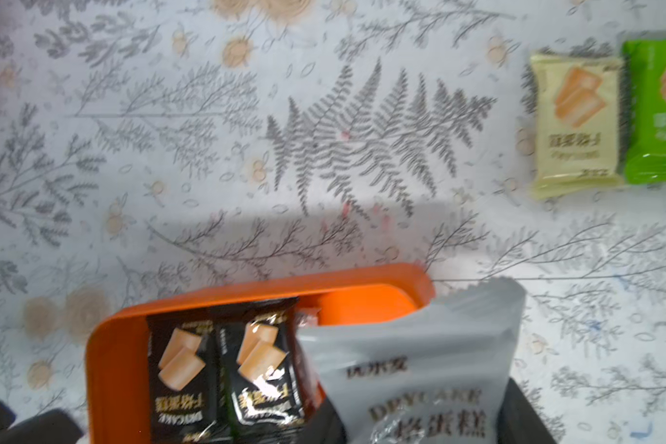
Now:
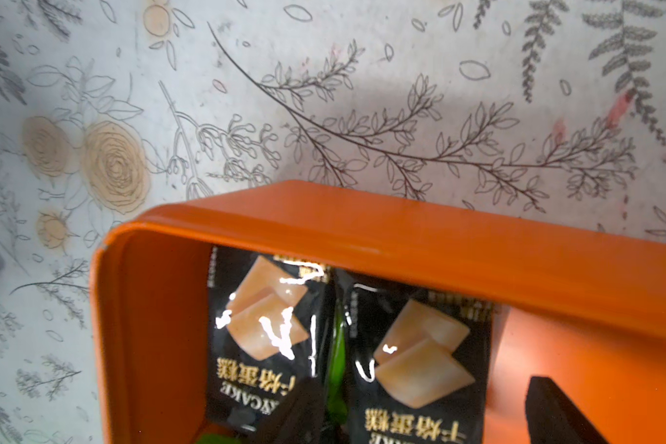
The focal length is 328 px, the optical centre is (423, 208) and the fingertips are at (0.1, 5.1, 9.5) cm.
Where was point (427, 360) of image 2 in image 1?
[262, 353]
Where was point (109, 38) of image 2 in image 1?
[85, 240]
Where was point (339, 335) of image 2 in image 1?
[221, 361]
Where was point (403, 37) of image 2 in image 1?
[244, 202]
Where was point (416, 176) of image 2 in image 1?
[263, 267]
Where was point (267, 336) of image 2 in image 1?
[183, 372]
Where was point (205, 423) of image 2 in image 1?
out of view
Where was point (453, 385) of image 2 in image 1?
[278, 362]
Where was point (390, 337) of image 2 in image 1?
[243, 347]
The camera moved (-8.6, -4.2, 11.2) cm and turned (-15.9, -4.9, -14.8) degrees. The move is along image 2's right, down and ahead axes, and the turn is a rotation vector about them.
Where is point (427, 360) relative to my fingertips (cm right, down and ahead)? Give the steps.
In image 1: (262, 353)
Lens distortion: small
Without the rotation = (262, 353) rotated by (15.9, 4.9, 14.8) degrees = (287, 214)
Parallax in y = 214 - 360 = -146 px
Pixels from centre = 214 - 208 = 6 px
Depth = (focal length × move down - pixels from centre × move ahead) / parallax = (328 × (-4.2) - 6 × 11.2) / (-146) = (-1377.6 - 67.2) / (-146) = -1444.8 / (-146) = 9.9 cm
Right of the camera ≈ 0.1 cm
Down from the camera ≈ 4.3 cm
Offset = (right, down, depth) - fingertips = (0.1, 4.3, 9.9) - (0.1, 5.1, 9.5) = (0.0, -0.8, 0.4) cm
Would the fingertips close on that exact spot? maybe
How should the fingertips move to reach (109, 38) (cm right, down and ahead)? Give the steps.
In image 1: (85, 240)
Lens distortion: small, but non-square pixels can throw off triangulation
Depth ≈ 13.4 cm
Right of the camera ≈ -12.9 cm
Down from the camera ≈ -6.5 cm
Offset = (right, down, depth) - fingertips = (-12.9, -6.5, 13.4) - (0.1, 5.1, 9.5) = (-13.0, -11.6, 3.9) cm
Would the fingertips close on that exact spot? no
